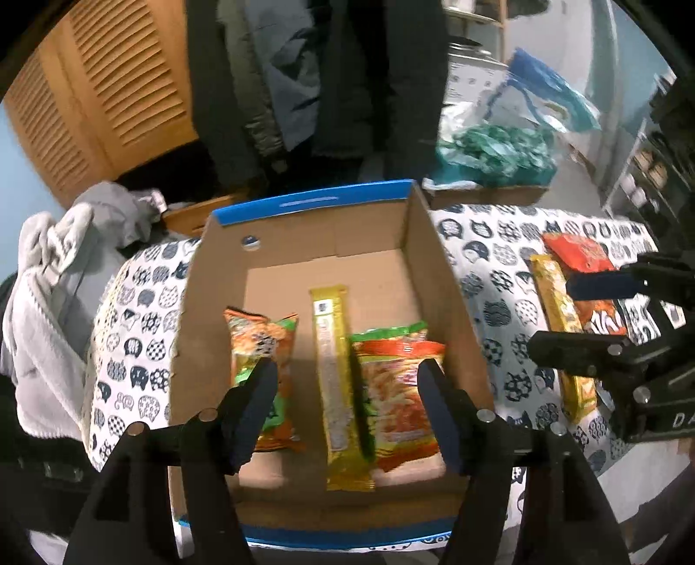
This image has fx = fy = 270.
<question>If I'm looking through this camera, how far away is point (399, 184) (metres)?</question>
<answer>0.254 metres</answer>
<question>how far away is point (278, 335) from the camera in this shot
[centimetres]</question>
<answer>25.7 centimetres</answer>
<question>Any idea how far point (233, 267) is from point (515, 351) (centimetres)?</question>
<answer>34.3 centimetres</answer>
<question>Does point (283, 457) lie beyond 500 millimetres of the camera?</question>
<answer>no</answer>
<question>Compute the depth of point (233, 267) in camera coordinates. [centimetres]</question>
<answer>30.4 centimetres</answer>
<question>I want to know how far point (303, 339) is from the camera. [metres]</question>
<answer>0.295 metres</answer>
